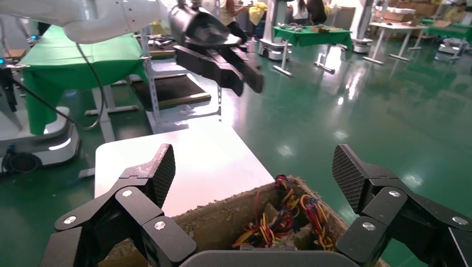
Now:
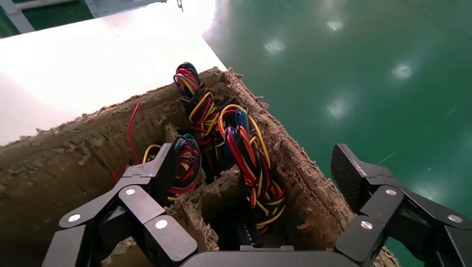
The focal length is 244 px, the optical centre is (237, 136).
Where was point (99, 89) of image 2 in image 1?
[181, 181]
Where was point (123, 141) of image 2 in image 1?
[246, 210]
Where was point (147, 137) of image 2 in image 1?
[256, 209]
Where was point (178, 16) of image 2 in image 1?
[232, 133]
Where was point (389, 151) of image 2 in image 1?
[407, 254]
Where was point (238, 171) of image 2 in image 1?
[310, 228]
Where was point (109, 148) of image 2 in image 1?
[239, 213]
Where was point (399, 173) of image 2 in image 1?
out of view
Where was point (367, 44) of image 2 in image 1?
[372, 156]
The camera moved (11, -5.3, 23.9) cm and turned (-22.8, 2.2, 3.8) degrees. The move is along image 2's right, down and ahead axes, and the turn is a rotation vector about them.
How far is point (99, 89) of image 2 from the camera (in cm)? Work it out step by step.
Same point in image 1: (181, 181)
Lens distortion: small
Without the rotation = (181, 181) rotated by (22.8, -2.2, -3.8) degrees = (171, 87)
Parallax in x = 171 - 99 = 72 px
Pixels from centre = 171 - 237 = -66 px
Depth = (focal length * move right - pixels from centre * move ahead) / parallax = (244 * 11 - (-66) * 23.9) / 72 = (2684 - (-1577.4)) / 72 = 4261.4 / 72 = 59.2 cm
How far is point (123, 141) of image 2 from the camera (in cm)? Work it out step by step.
Same point in image 1: (246, 210)
Lens distortion: small
Without the rotation = (246, 210) rotated by (22.8, -2.2, -3.8) degrees = (238, 110)
Parallax in x = 238 - 123 = 115 px
Pixels from centre = 238 - 237 = 1 px
Depth = (focal length * move right - pixels from centre * move ahead) / parallax = (244 * 11 - 1 * 23.9) / 115 = (2684 - 23.9) / 115 = 2660.1 / 115 = 23.1 cm
